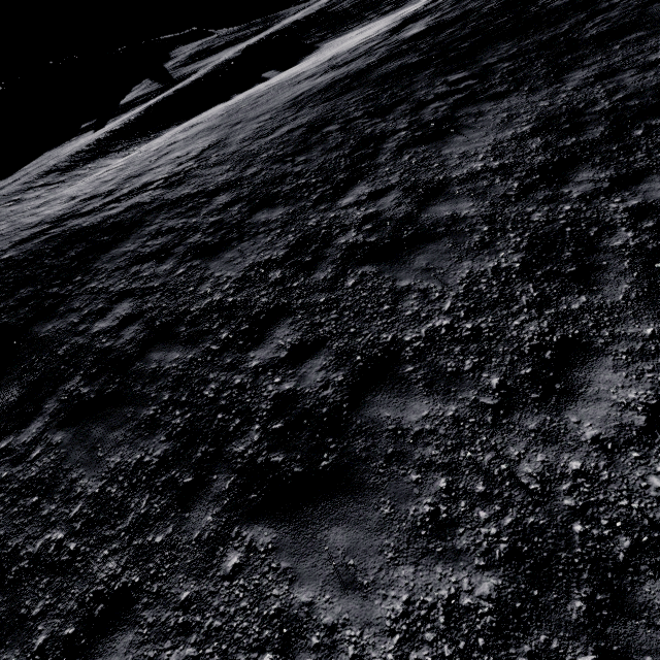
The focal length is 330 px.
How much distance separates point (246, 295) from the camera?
20.2ft

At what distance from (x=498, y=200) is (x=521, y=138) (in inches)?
85.3

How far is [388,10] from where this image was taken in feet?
91.1

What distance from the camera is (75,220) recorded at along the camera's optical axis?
11.4 meters

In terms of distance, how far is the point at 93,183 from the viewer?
15.1m

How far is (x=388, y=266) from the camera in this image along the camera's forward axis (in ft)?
18.3

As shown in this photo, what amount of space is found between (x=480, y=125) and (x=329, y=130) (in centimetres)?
446

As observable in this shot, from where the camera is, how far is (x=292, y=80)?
53.7 ft

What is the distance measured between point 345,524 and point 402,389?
1.63 meters

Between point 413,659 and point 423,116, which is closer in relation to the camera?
point 413,659

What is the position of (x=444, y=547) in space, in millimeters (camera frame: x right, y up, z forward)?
(1066, -2013, 3061)

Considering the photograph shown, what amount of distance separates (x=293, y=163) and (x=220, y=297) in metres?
5.20

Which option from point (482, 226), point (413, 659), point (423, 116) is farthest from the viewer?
point (423, 116)

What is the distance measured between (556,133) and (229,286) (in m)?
7.17

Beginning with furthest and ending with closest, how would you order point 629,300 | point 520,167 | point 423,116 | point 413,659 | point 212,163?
point 212,163 → point 423,116 → point 520,167 → point 629,300 → point 413,659

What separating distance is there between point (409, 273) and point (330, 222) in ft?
8.03

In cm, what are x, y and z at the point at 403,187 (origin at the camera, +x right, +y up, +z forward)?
(156, 301, 696)

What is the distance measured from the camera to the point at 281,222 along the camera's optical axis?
295 inches

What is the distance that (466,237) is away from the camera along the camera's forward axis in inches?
215

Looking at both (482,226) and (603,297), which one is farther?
(482,226)

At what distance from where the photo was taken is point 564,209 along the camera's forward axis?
525 centimetres

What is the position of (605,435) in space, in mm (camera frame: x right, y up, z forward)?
(2696, -1033, 3225)
